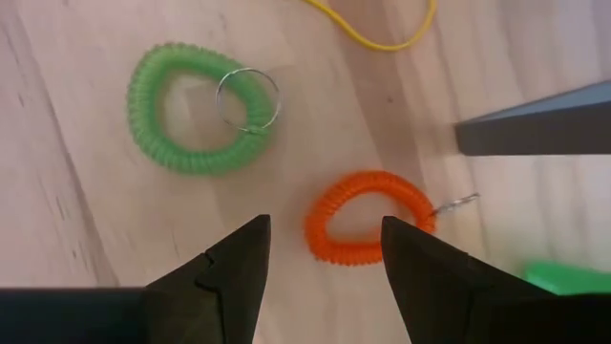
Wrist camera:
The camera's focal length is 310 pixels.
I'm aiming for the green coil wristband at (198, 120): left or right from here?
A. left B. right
A
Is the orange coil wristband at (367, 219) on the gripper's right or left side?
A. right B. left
A
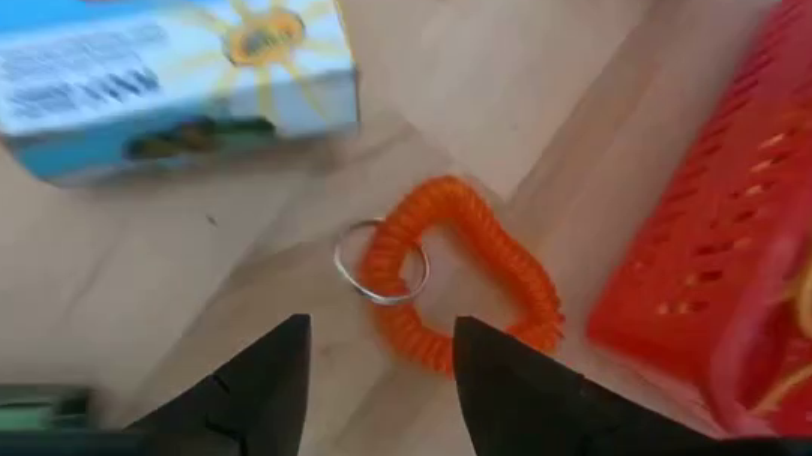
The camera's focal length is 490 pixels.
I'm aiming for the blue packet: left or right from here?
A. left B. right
A
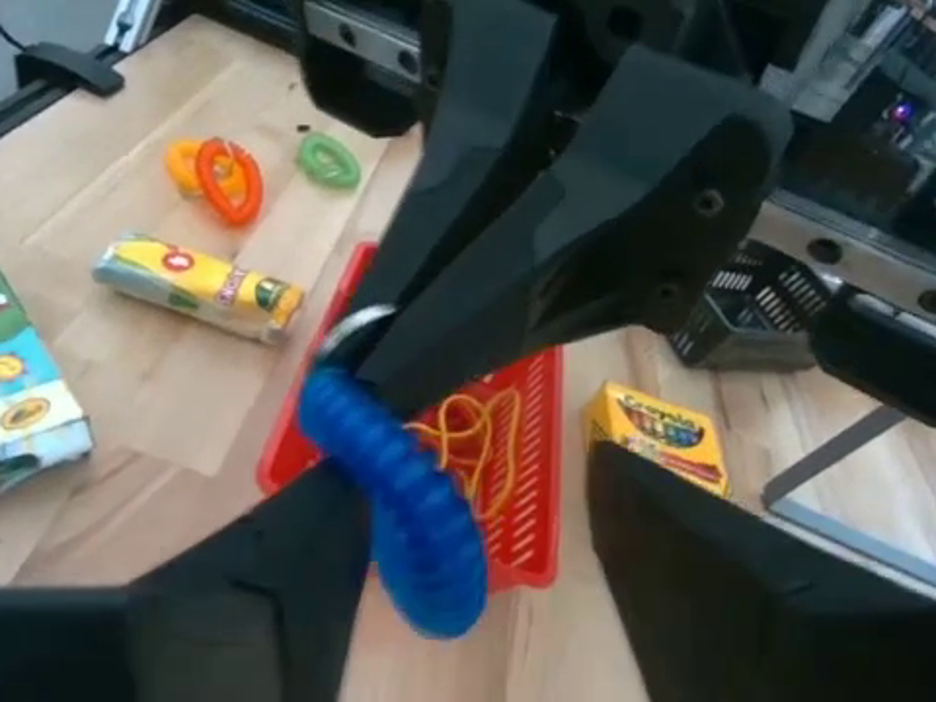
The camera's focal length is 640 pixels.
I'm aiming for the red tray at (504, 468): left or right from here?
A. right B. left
A
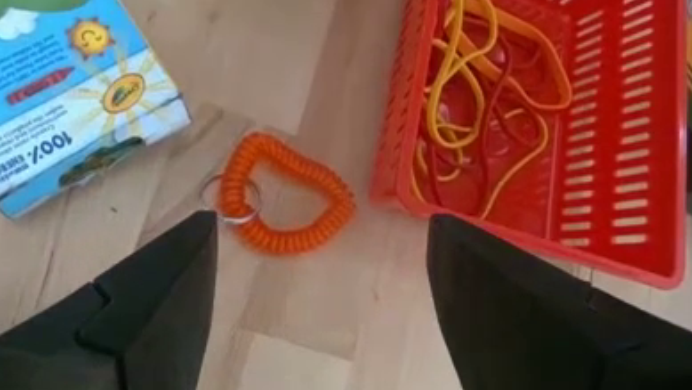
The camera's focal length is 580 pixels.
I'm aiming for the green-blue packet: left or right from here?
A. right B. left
B
